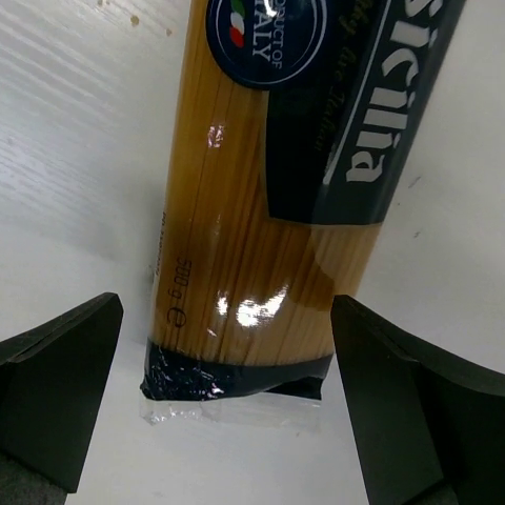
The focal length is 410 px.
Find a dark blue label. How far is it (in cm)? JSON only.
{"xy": [265, 42], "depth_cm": 10.7}
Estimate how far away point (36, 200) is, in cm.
15.1
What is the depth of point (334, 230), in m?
0.134
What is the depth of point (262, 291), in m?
0.141
